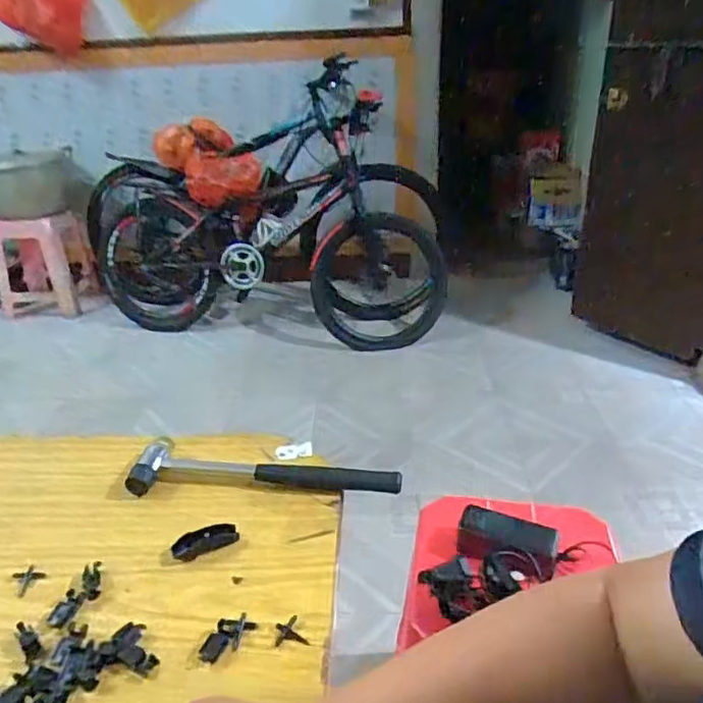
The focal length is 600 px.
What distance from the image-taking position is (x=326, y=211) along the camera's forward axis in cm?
237.3

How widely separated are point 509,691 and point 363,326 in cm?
228.7

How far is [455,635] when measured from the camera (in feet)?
1.072

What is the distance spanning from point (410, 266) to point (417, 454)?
1.088 meters

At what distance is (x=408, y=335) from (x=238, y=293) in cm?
86.3

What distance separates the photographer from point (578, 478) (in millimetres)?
1651

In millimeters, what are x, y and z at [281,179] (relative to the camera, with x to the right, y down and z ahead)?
(-284, -700, 2438)

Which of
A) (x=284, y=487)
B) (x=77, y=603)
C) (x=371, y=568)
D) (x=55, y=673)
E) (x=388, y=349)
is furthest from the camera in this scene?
(x=388, y=349)

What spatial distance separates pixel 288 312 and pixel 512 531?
2.154 meters

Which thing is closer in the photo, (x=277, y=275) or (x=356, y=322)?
(x=356, y=322)

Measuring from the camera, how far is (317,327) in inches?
103.68

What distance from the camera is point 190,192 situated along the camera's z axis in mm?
2465

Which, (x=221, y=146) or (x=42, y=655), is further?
(x=221, y=146)

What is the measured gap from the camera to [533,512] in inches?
33.64

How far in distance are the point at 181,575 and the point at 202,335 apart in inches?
78.90

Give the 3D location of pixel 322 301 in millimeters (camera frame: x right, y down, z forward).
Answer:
(-124, -216, 2560)

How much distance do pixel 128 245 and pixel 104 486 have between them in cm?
237.0

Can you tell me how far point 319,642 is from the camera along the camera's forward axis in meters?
0.400

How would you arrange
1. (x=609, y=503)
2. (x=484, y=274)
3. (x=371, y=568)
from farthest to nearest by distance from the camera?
(x=484, y=274), (x=609, y=503), (x=371, y=568)

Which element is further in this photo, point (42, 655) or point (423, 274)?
point (423, 274)

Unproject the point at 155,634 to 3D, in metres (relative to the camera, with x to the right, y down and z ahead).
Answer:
(-0.134, 0.193, 0.408)

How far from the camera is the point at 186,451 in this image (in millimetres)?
584

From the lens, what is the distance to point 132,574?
458 mm
